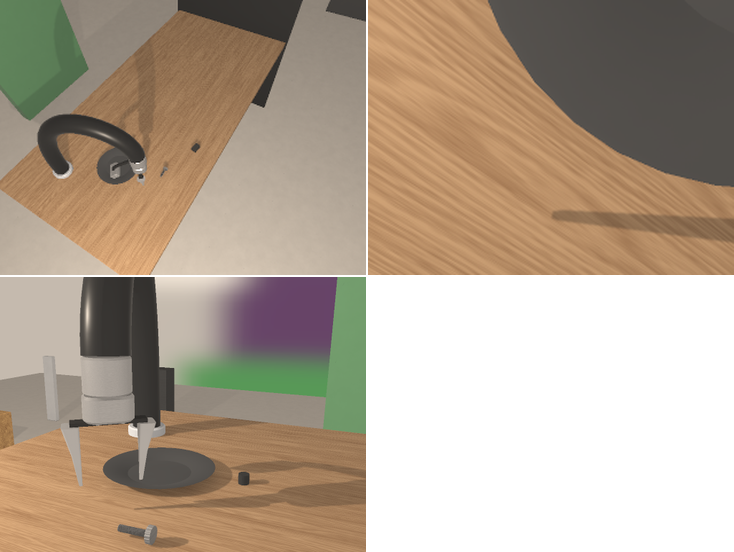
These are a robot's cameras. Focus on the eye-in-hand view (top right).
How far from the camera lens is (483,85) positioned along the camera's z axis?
13.5cm

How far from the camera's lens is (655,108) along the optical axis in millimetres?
135

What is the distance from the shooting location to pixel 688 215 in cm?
17.6

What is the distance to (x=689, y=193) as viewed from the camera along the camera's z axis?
6.72 inches

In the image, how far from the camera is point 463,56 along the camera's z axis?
0.130 m

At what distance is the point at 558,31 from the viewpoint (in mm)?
118

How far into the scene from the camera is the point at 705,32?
13.5 centimetres

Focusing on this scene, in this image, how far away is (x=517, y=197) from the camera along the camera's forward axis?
15.9 centimetres
